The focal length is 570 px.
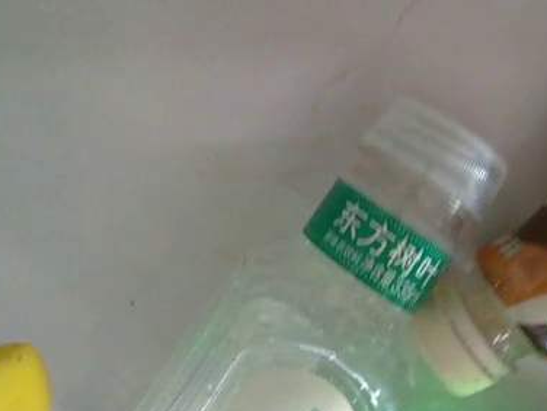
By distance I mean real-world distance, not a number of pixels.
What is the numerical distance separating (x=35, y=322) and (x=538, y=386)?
173 mm

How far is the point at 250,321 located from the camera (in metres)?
0.145

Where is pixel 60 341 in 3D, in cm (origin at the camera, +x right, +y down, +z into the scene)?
(-7.4, 4.7, 20.7)

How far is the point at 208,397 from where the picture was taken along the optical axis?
0.144m

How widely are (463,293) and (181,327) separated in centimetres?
9.6

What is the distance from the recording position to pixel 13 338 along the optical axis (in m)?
0.209

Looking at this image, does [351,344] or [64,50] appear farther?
[64,50]

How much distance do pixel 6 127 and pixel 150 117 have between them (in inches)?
1.96

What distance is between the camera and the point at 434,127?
0.485 ft

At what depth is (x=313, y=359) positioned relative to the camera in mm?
141

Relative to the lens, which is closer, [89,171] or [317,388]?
[317,388]

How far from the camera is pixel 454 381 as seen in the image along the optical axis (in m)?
0.165

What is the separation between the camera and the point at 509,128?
0.177m

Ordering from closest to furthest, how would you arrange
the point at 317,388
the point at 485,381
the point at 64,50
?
the point at 317,388 → the point at 485,381 → the point at 64,50

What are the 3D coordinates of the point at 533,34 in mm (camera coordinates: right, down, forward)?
(82, -54, 171)

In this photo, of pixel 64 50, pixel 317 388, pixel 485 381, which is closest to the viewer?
pixel 317 388

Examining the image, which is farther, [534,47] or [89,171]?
[89,171]

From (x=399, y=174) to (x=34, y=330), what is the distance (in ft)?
0.459

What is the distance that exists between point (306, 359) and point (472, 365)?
53 millimetres

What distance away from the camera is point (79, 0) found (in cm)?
18.6

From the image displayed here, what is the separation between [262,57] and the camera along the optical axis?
0.598 ft

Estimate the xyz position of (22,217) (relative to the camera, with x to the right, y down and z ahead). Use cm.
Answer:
(-8.5, 0.4, 20.1)

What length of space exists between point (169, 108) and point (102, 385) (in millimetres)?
99
